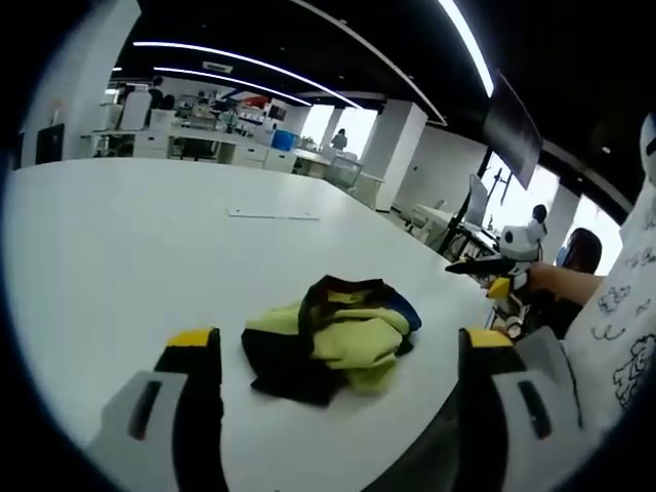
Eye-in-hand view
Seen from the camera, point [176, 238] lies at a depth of 33.6 centimeters.
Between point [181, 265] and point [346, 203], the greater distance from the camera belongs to point [346, 203].
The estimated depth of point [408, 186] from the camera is 518.9 centimeters.
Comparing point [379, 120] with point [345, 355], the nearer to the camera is point [345, 355].
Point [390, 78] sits 328.4 centimeters from the camera.
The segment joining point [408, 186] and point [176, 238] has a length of 547.3 centimeters.
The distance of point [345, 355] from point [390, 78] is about 463.6 centimeters.
